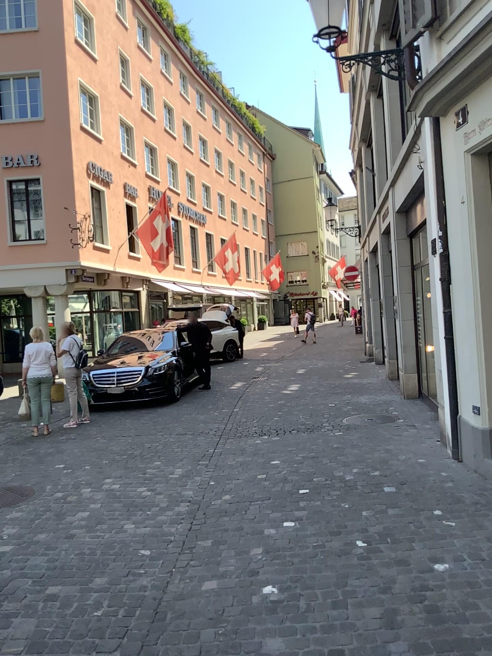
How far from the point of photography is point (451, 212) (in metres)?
4.88

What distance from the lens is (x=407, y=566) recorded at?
317 cm

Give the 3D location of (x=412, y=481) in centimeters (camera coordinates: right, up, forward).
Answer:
(141, -132, 463)

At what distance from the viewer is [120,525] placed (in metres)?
4.19

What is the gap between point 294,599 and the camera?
2941mm

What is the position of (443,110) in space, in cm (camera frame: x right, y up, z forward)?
(174, 192, 484)

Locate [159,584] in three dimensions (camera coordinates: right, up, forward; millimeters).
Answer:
(-523, -1533, 3238)

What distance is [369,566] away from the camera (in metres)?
3.21

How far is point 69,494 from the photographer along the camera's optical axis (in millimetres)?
4938

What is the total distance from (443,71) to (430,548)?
3643 mm

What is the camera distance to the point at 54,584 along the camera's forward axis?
3303mm

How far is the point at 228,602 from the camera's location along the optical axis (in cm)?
298

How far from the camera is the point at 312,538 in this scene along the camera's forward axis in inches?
145

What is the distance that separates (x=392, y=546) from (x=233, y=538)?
1077mm
